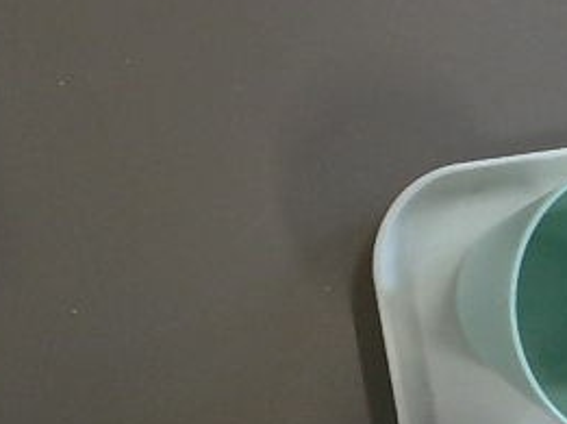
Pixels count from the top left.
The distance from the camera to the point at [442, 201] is 345 millimetres.
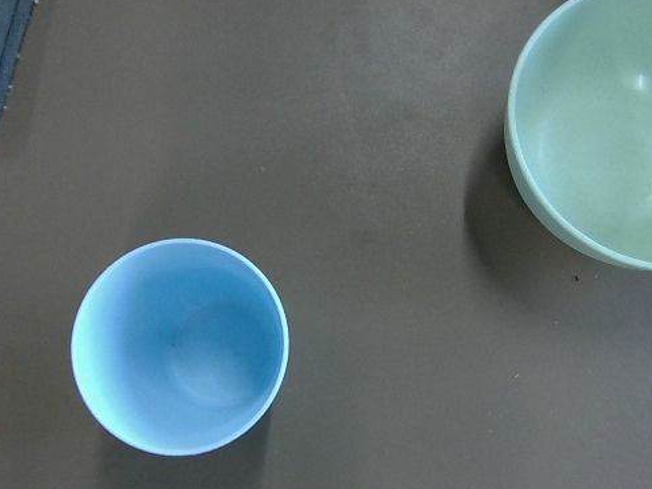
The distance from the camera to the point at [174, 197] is 319 millimetres.
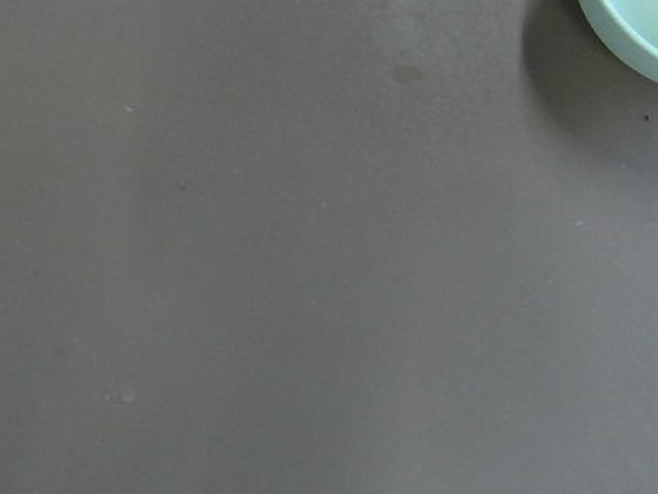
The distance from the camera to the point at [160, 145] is 328 millimetres.
